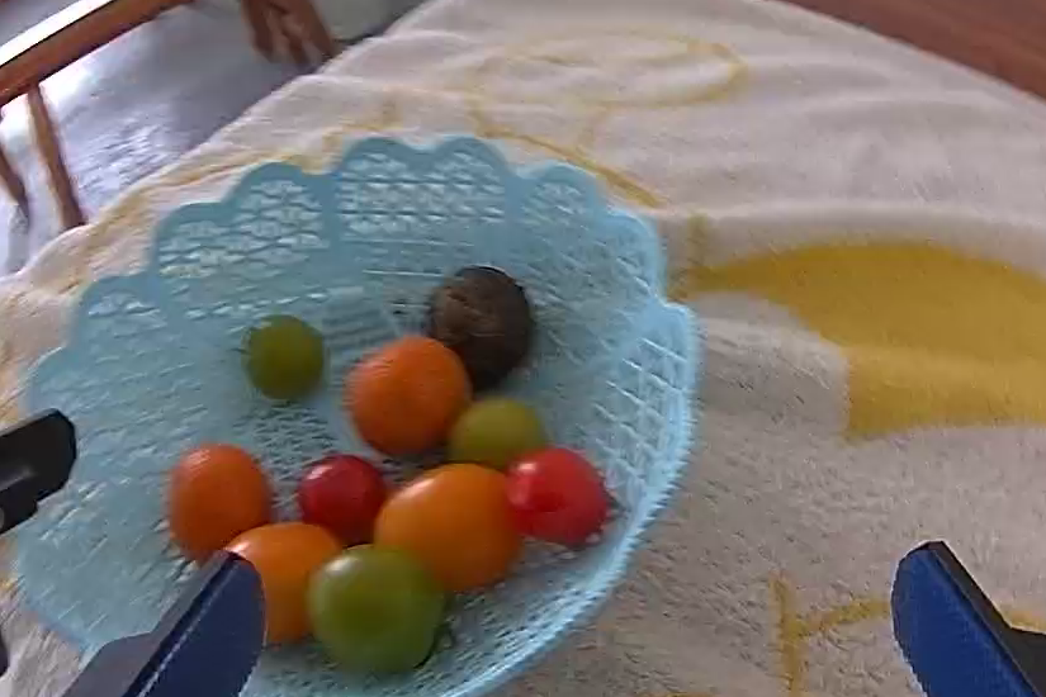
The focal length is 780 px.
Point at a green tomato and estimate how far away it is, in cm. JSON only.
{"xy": [378, 607], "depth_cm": 17.2}
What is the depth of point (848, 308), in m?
0.278
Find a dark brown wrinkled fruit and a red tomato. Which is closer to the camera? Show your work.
Dark brown wrinkled fruit: pixel (476, 316), depth ≈ 24.9 cm
Red tomato: pixel (561, 499), depth ≈ 19.2 cm
Compare the depths: 19.2 < 24.9
Answer: red tomato
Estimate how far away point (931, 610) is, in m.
0.097
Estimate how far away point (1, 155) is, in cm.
167.0
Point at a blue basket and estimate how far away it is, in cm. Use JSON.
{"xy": [349, 247], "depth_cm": 28.8}
